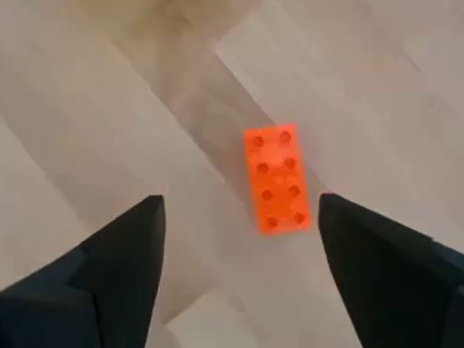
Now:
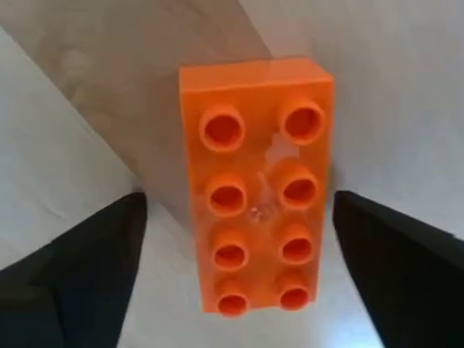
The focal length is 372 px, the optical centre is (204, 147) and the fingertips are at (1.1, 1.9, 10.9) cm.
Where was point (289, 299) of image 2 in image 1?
[298, 217]
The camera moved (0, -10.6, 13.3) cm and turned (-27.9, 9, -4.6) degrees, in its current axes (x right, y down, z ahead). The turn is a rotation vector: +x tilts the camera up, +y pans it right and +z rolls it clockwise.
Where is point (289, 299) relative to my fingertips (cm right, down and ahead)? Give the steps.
Match in image 1: (298, 217)
Lens distortion: small
With the camera's turn undone = (298, 217) rotated by (27.9, -9, 4.6) degrees = (240, 37)
Shift in y = 37 - 299 = -262 px
Pixels from centre = 37 - 147 = -110 px
Depth = (focal length · move down - pixels from centre · move ahead) / shift = (372 · (-10.6) - (-110) · 13.3) / (-262) = (-3943.2 - (-1463)) / (-262) = -2480.2 / (-262) = 9.5 cm
Right of the camera = (x - centre x) · depth / focal length = (289 - 204) · 9.5 / 372 = 2.2 cm
Down from the camera = (y - centre y) · depth / focal length = (299 - 147) · 9.5 / 372 = 3.9 cm
Offset = (right, down, depth) - fingertips = (2.2, 3.9, 9.5) - (1.1, 1.9, 10.9) = (1.1, 2.0, -1.4) cm
Between the fingers? maybe
